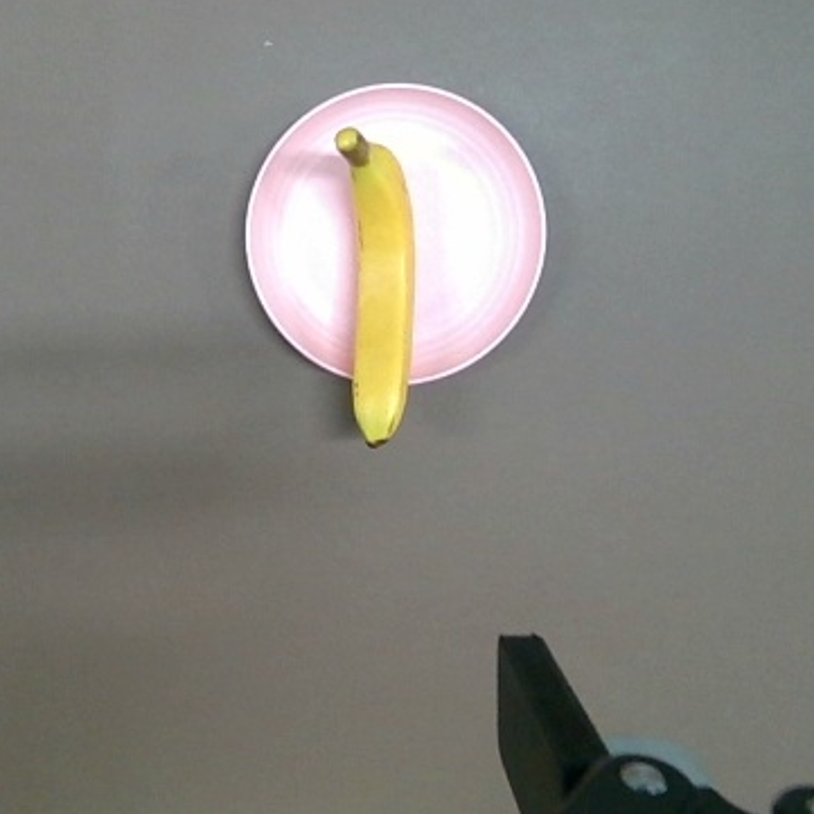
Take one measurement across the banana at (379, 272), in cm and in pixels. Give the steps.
Physical size ≈ 18.0 cm
Endpoints: (371, 143), (391, 436)
Size in pixels = √((391 − 371)² + (436 − 143)²) = 294 px
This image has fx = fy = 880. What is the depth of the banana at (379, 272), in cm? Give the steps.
Distance = focal length × physical size ÷ size in pixels = 880 × 18.0 ÷ 294 = 53.9 cm
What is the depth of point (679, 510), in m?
0.615
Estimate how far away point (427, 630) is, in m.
0.629
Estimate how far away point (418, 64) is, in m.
0.578
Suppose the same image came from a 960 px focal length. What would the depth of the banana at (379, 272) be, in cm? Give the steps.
Distance = focal length × physical size ÷ size in pixels = 960 × 18.0 ÷ 294 = 58.8 cm
